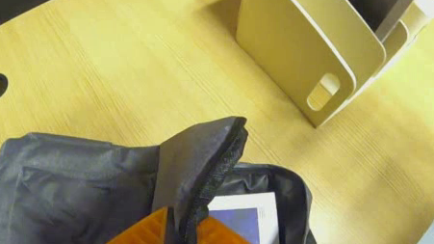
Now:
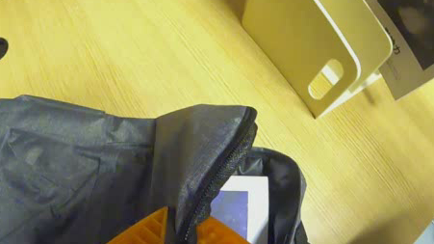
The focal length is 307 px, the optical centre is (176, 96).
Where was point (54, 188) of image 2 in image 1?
[72, 220]
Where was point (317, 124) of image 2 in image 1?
[318, 134]
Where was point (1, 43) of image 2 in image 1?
[0, 79]
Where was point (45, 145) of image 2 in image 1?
[59, 181]
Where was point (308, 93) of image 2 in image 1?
[307, 105]
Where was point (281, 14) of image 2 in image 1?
[274, 31]
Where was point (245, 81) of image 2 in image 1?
[246, 99]
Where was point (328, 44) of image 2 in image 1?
[323, 58]
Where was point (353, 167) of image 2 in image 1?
[357, 172]
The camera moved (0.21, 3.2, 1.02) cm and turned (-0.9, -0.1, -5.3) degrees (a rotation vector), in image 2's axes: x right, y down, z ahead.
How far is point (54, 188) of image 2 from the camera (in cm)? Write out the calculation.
Same point in image 1: (72, 220)
Lens distortion: too large to triangulate
Depth ≈ 32.4 cm
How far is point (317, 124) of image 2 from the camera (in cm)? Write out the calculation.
Same point in image 1: (318, 134)
Lens distortion: too large to triangulate
Depth ≈ 42.4 cm
